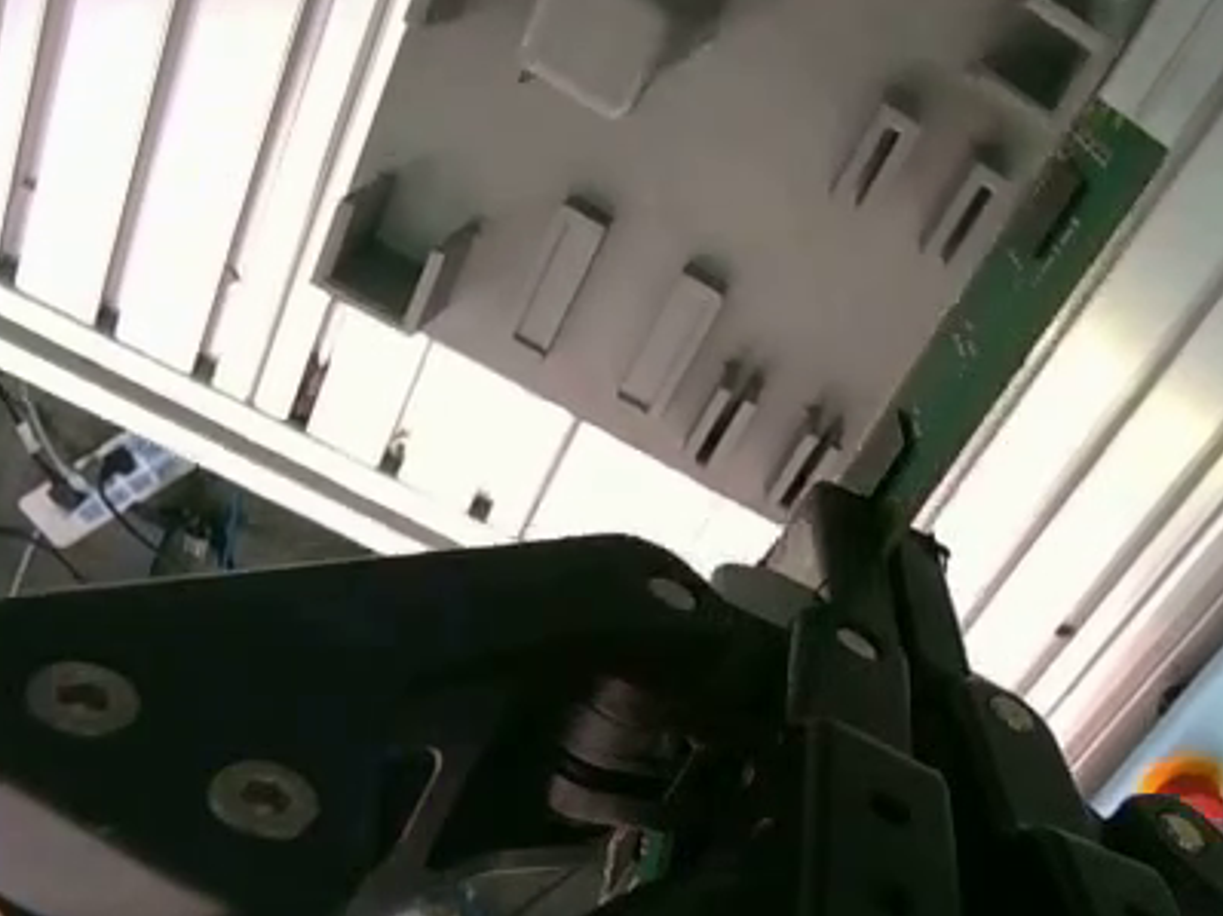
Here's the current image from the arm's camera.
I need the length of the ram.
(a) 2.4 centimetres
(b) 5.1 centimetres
b
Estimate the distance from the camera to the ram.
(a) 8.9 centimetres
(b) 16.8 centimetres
b
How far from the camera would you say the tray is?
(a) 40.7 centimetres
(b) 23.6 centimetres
a
